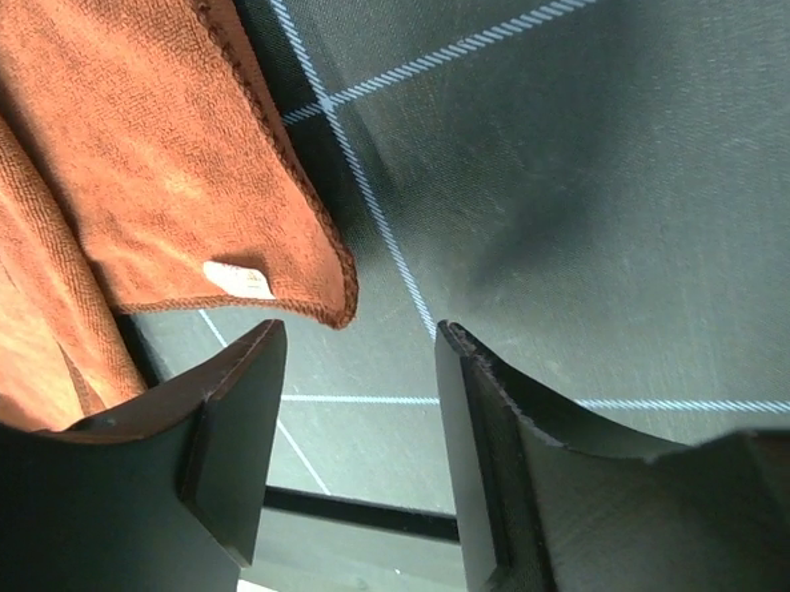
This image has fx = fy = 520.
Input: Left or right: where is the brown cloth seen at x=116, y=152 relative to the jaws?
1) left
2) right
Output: 1
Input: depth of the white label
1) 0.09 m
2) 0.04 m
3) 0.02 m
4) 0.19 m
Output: 4
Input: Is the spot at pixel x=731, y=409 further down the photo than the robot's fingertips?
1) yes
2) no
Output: 1
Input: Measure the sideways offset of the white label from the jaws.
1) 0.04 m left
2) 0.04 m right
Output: 1
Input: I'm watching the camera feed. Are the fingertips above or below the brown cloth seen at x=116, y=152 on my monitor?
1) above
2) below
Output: 2
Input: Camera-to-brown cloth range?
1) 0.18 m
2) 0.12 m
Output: 1
